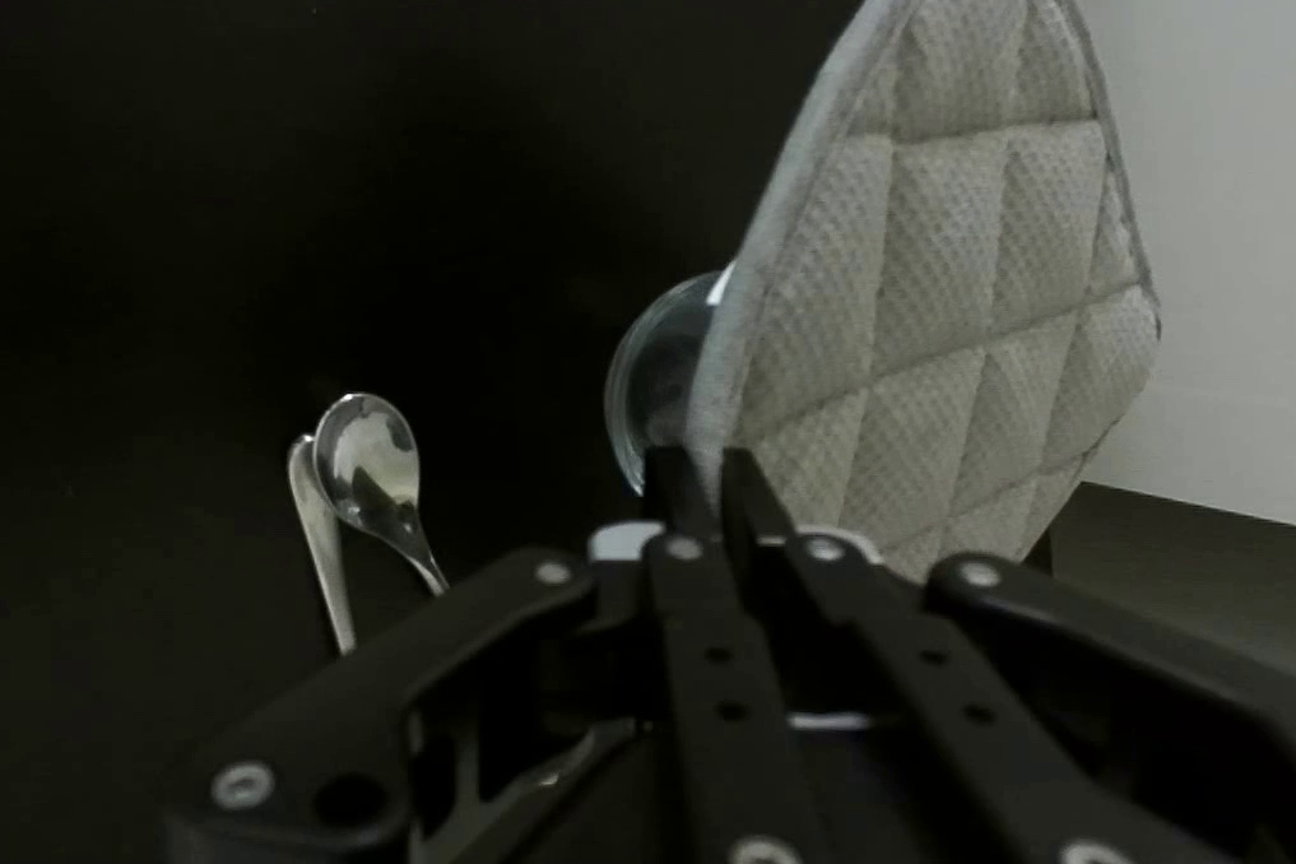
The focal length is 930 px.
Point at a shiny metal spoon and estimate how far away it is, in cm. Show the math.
Position in the image: (368, 451)
Edges: (333, 508), (419, 488)
Size in pixels = √((419 − 333)² + (508 − 488)²) = 88 px
Actual size ≈ 2.9 cm
Distance from the camera = focal length × actual size / size in pixels = 930 × 2.9 / 88 = 30.6 cm
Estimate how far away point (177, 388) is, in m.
0.269
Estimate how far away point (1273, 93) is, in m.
0.459
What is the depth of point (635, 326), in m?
0.321
